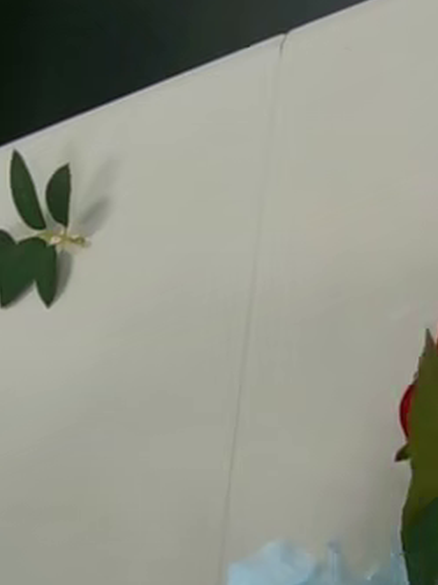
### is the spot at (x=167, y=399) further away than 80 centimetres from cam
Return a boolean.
False

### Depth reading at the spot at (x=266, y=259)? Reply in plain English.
The spot at (x=266, y=259) lies at roughly 39.5 centimetres from the camera.

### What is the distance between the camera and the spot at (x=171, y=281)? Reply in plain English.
The image puts the spot at (x=171, y=281) at a depth of 43.6 centimetres.

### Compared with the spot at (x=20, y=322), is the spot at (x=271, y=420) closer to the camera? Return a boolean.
True

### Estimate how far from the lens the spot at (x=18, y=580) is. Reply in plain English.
The spot at (x=18, y=580) lies at roughly 42.6 centimetres from the camera.

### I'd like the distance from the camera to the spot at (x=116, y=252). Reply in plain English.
Looking through the camera, the spot at (x=116, y=252) is about 47.9 centimetres away.

